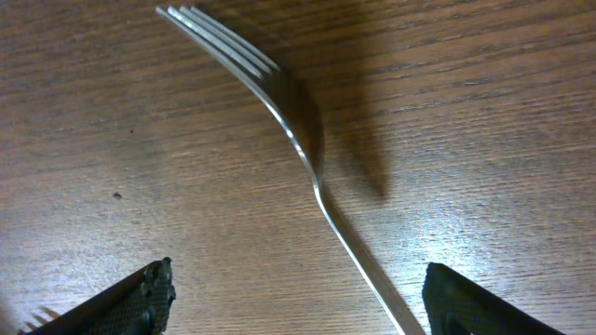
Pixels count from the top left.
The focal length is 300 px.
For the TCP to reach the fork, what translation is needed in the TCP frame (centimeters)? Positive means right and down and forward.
(-1.0, -5.7, 2.9)

